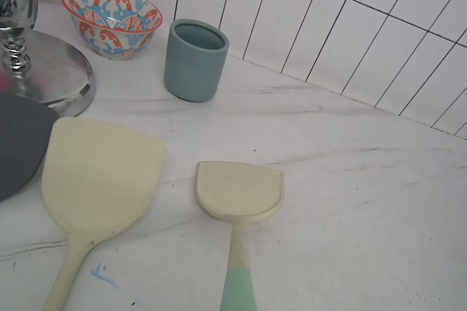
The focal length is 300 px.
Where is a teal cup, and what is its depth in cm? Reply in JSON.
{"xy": [196, 54], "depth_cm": 34.5}
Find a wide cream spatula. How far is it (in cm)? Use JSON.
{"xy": [103, 160], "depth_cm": 24.9}
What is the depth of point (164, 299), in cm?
22.9
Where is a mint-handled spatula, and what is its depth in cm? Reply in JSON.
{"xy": [238, 190], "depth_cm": 30.3}
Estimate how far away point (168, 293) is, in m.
0.23
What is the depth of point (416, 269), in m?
0.33
